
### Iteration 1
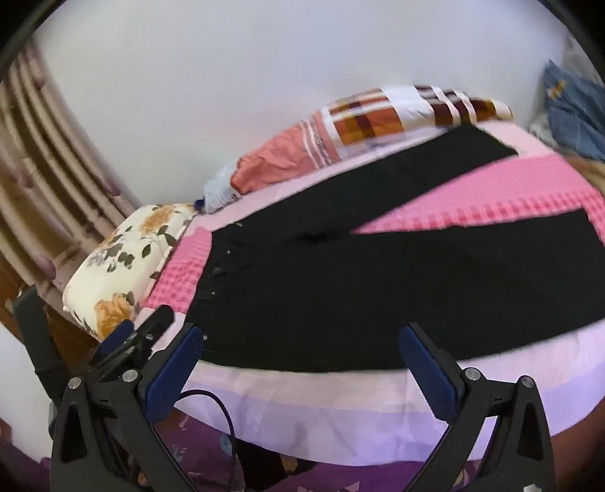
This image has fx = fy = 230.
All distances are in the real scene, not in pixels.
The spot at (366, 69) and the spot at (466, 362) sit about 72.8 cm from each other.
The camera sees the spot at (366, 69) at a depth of 49.4 cm.
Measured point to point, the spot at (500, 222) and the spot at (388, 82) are 53.4 cm apart.

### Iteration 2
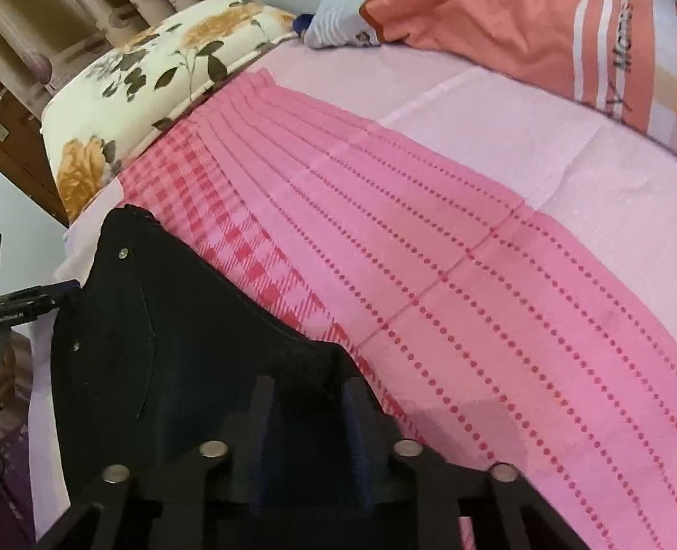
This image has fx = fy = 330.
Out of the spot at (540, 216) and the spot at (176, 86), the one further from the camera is the spot at (176, 86).
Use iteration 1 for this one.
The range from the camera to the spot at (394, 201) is 38.5 cm.

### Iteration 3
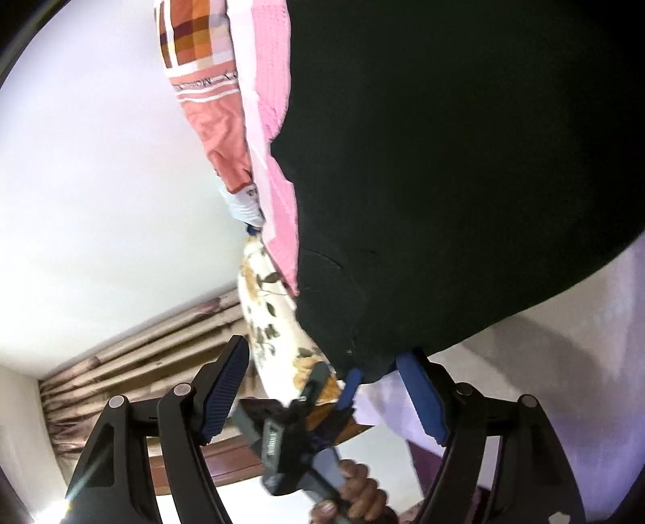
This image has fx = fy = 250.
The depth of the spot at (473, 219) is 7.9 cm.
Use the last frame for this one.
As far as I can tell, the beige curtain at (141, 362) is 101.0 cm from the camera.

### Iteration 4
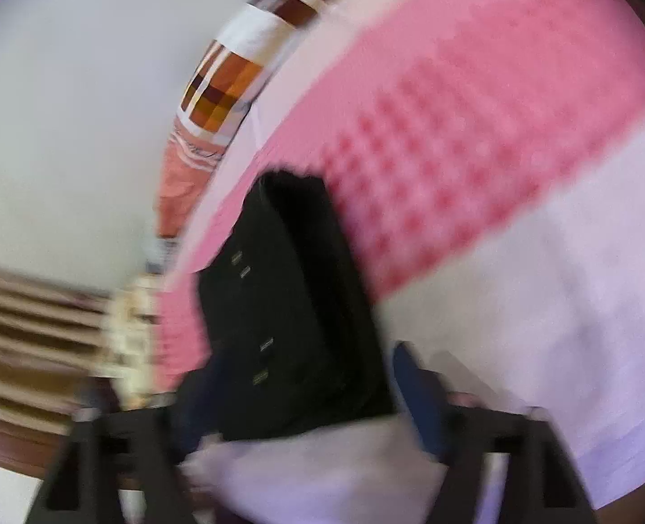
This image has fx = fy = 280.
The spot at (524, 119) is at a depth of 11.8 cm.
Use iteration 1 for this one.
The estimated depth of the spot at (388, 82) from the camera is 51.0 cm.
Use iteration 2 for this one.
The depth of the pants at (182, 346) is 17.0 cm.
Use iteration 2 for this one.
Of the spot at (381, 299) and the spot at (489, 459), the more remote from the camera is the spot at (381, 299).
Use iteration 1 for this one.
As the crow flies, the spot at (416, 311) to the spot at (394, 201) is 22.0 cm.
